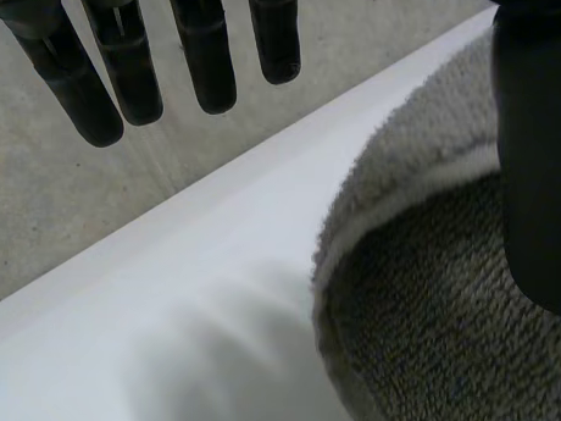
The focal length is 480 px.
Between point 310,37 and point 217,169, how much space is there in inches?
9.29

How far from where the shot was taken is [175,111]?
0.596 m

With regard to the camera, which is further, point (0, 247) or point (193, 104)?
point (193, 104)

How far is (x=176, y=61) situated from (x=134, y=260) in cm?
28.7

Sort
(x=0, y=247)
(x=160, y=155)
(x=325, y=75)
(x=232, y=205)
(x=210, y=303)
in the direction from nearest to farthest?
(x=210, y=303) → (x=232, y=205) → (x=0, y=247) → (x=160, y=155) → (x=325, y=75)

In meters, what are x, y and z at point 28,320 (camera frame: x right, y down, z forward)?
(-0.212, 0.093, 0.397)

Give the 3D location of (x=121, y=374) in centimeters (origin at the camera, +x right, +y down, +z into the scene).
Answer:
(-8.3, 8.5, 24.5)

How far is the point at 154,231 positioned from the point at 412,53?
20.58 inches

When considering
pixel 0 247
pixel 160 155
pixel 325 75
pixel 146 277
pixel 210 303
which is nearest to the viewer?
pixel 210 303

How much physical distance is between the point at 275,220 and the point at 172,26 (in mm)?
350

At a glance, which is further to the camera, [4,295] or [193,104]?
[193,104]

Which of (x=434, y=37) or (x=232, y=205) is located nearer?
(x=232, y=205)

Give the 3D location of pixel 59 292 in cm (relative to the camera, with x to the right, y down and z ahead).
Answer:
(-20.2, 7.5, 43.2)

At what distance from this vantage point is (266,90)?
65.3cm

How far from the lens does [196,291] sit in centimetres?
29.8

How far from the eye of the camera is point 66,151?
0.540m

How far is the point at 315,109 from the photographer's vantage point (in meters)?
0.690

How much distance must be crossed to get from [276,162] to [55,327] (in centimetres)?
26.3

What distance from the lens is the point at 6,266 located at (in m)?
0.519

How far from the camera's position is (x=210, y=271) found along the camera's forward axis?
31.6 centimetres

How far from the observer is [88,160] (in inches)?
21.71

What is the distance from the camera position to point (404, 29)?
75.9 centimetres

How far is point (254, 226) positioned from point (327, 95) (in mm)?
396
